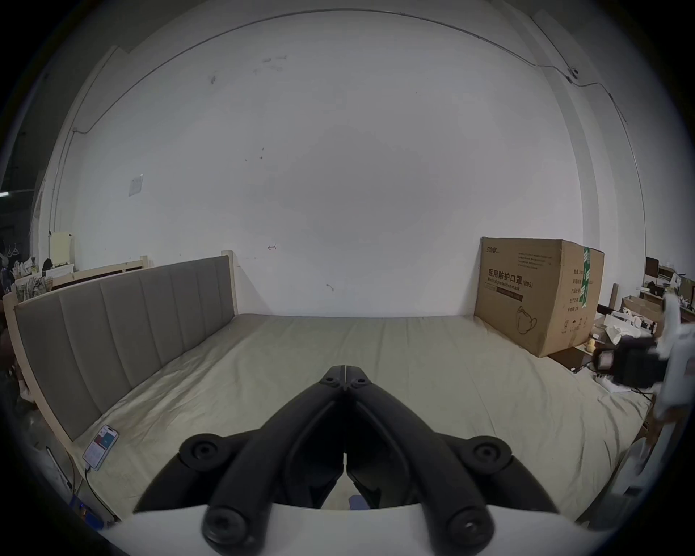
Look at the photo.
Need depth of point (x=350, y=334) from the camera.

36.3 in

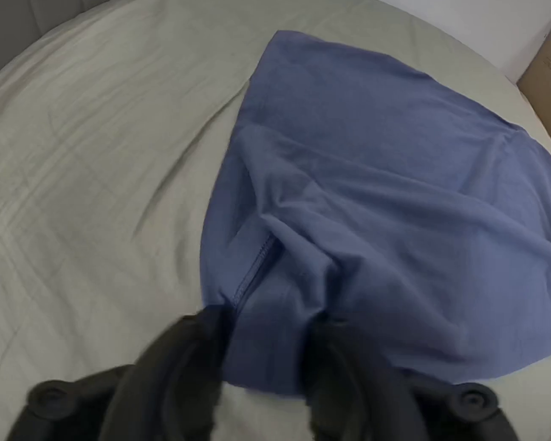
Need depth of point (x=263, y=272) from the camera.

5.4 in

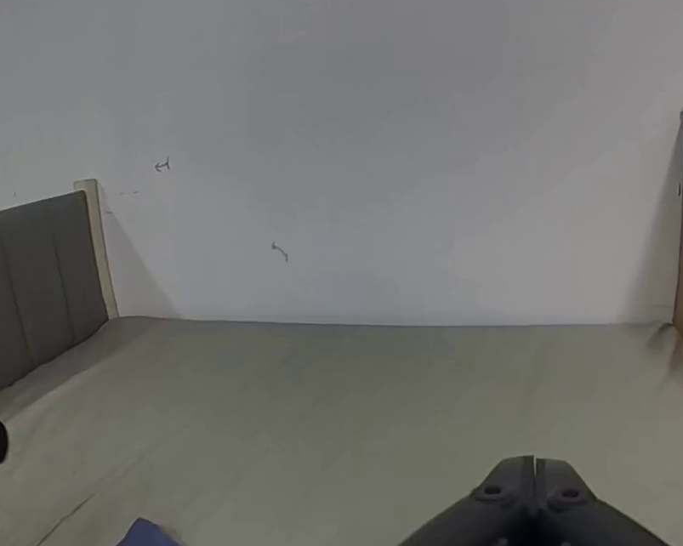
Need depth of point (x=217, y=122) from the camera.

45.6 in

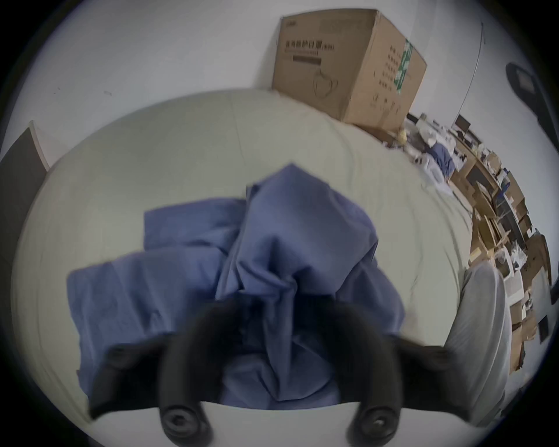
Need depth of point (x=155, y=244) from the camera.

6.1 in

